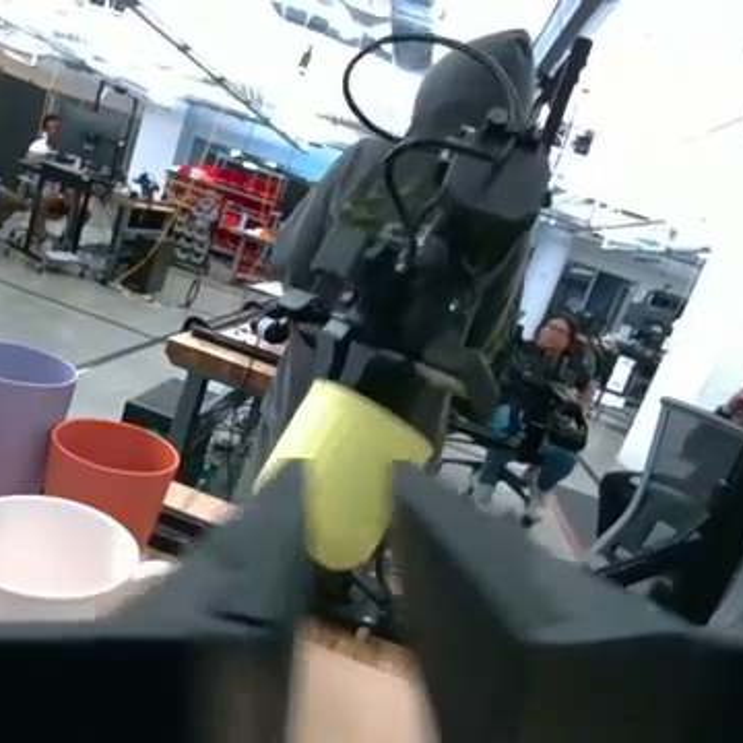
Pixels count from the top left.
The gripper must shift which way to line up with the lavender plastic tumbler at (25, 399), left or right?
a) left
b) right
a) left

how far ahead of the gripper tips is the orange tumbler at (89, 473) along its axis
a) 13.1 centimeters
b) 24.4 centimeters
b) 24.4 centimeters

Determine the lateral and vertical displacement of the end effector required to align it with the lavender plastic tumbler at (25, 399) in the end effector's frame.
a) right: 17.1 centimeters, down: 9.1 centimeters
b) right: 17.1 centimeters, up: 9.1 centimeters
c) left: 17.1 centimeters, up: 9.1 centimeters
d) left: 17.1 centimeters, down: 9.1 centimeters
d) left: 17.1 centimeters, down: 9.1 centimeters

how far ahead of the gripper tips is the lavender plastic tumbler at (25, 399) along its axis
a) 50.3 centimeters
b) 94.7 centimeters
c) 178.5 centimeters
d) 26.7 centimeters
d) 26.7 centimeters

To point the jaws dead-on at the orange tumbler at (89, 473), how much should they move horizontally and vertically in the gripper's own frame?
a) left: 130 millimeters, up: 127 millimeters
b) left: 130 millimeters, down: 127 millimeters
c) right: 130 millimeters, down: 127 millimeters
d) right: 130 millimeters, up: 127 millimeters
b) left: 130 millimeters, down: 127 millimeters

